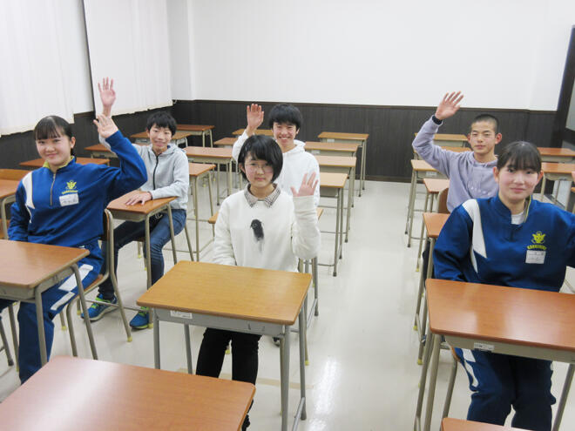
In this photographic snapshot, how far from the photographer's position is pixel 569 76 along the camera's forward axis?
16.6 ft

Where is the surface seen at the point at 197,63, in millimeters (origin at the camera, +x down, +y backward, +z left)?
(-2303, -6348, 1362)

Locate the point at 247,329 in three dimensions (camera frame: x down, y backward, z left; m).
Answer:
(0.36, -1.31, 0.12)

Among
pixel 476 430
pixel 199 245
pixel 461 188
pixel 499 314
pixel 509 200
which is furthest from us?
pixel 199 245

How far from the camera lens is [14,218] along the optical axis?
6.68 ft

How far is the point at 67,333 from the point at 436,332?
6.85 ft

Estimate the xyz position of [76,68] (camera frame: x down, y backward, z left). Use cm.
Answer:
(-153, -438, 220)

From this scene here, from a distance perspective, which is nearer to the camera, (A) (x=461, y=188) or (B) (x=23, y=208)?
(B) (x=23, y=208)

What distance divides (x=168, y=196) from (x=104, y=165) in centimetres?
52

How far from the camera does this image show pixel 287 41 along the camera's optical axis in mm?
5930

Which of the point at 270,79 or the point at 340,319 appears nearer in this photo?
the point at 340,319

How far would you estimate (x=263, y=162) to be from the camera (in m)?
1.66

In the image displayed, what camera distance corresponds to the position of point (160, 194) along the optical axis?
2527mm

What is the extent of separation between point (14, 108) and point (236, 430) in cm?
368

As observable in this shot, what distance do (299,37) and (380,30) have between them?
1108mm

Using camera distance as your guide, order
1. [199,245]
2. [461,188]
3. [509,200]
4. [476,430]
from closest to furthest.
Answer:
[476,430] < [509,200] < [461,188] < [199,245]

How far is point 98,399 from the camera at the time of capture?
0.95 metres

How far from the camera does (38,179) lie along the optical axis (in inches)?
78.5

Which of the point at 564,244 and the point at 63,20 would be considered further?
the point at 63,20

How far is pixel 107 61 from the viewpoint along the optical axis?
468cm

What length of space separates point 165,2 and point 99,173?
4.79 m

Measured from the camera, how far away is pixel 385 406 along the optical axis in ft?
6.06

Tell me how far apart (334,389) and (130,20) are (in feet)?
16.1
